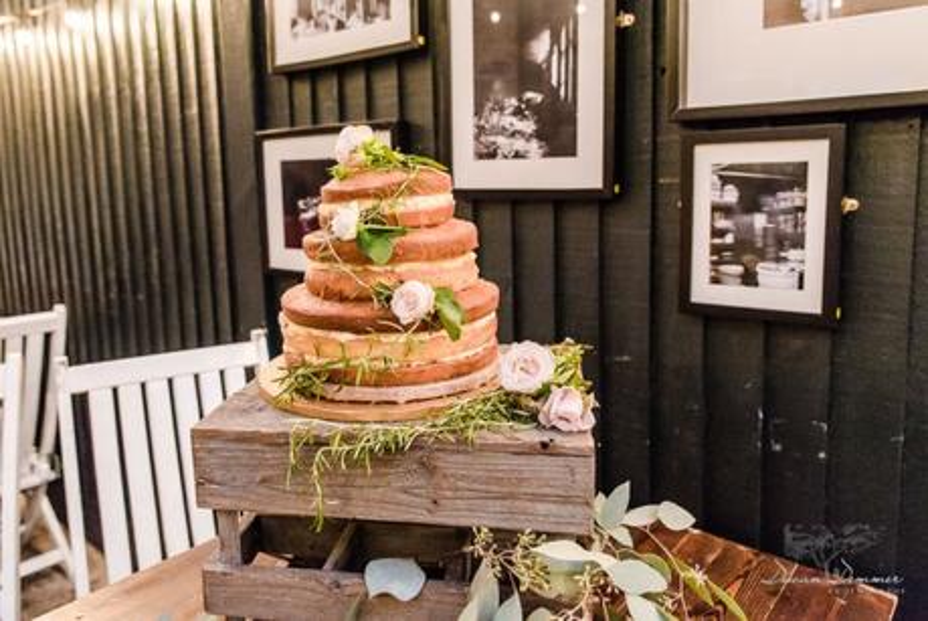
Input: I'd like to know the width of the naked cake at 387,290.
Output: Approximately 0.26 metres.
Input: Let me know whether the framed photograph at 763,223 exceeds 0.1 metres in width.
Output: Yes.
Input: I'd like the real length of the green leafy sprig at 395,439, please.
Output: I make the green leafy sprig at 395,439 about 0.28 metres.
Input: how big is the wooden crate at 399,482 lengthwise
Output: Somewhere around 0.46 metres.
